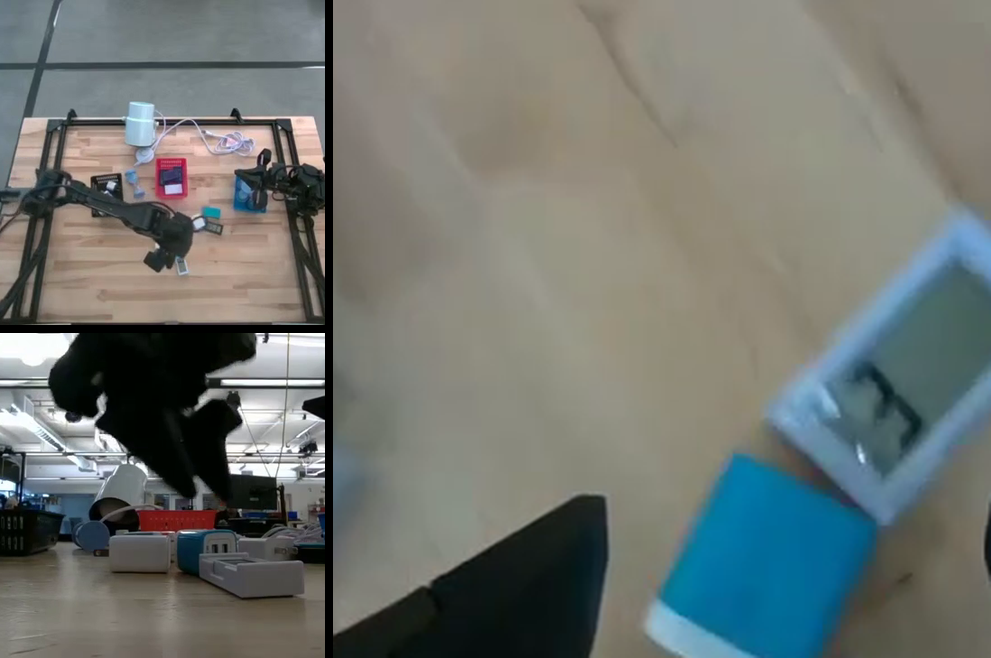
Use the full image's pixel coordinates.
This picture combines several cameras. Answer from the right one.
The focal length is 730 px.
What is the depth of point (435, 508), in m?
0.17
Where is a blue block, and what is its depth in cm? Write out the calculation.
Position in the image: (765, 576)
Edge pixels: (686, 541), (838, 619)
Apparent size = sqrt((838 - 686)**2 + (619 - 541)**2) = 171 px
True size ~ 3.2 cm
Distance = focal length * true size / apparent size = 730 * 3.2 / 171 = 13.7 cm
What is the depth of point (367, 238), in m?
0.18
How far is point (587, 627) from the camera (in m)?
0.10
